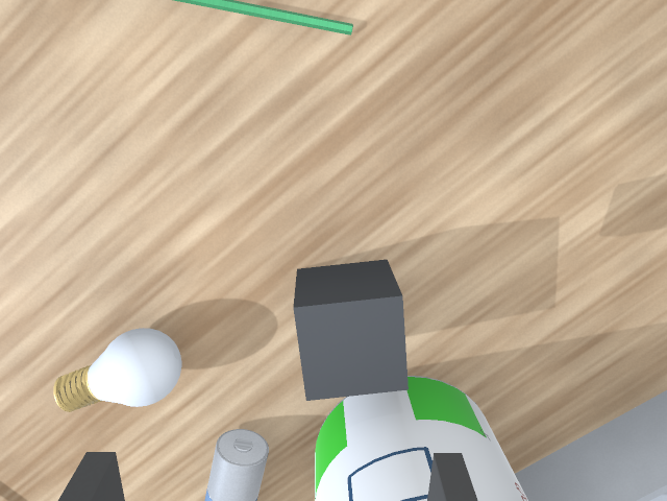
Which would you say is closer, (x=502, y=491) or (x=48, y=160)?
(x=502, y=491)

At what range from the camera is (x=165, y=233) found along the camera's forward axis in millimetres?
176

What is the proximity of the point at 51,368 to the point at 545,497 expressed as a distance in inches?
8.04

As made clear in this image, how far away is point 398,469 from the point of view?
0.487ft

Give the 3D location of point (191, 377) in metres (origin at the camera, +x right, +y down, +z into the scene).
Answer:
(-0.057, 0.051, 0.195)

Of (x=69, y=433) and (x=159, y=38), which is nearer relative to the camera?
(x=159, y=38)

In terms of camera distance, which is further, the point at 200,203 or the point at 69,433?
the point at 69,433

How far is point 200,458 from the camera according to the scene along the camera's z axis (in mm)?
207

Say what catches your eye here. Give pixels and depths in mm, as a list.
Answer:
- bulb (124, 373): 163 mm
- cube (350, 330): 153 mm

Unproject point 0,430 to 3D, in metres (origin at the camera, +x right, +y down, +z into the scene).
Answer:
(-0.136, 0.073, 0.199)

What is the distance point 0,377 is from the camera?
0.19 m

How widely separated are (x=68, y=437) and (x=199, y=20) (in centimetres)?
17.1

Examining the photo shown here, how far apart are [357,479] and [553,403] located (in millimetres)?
100

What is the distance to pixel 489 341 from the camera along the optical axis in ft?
0.64

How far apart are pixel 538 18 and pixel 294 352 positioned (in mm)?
146

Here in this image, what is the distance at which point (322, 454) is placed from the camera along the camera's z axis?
0.18 meters

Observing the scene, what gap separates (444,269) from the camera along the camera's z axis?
0.18 meters

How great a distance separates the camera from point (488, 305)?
19.0cm
